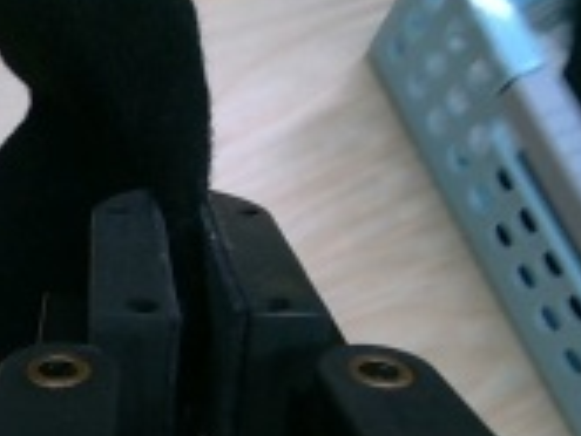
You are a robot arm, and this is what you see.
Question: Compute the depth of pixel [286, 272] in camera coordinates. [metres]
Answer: Estimated at 0.095 m.

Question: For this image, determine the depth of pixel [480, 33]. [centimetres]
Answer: It's roughly 22.7 cm from the lens.

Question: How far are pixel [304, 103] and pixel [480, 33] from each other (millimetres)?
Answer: roughly 85 mm

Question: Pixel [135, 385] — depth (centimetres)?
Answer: Somewhere near 8.3 cm.

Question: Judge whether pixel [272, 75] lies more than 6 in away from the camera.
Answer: Yep

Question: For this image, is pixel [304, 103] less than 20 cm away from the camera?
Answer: Nope

